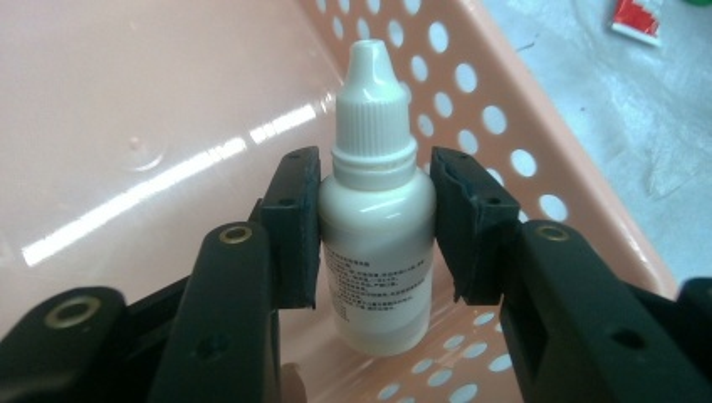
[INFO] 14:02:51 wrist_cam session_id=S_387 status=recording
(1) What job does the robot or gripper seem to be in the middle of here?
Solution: Moving a bottle into or out of a basket
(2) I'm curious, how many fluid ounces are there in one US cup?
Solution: There are 8 US fluid ounces in one US cup.
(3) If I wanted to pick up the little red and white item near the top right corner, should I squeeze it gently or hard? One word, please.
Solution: Gently
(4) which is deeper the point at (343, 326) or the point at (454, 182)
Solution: point at (343, 326)
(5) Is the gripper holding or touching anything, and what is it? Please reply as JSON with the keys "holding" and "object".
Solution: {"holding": true, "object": "white dropper bottle"}
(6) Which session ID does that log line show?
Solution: The session ID is S_387
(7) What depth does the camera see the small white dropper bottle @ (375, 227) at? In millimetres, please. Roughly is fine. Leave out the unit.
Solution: 92
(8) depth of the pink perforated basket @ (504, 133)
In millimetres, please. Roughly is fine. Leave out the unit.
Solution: 105
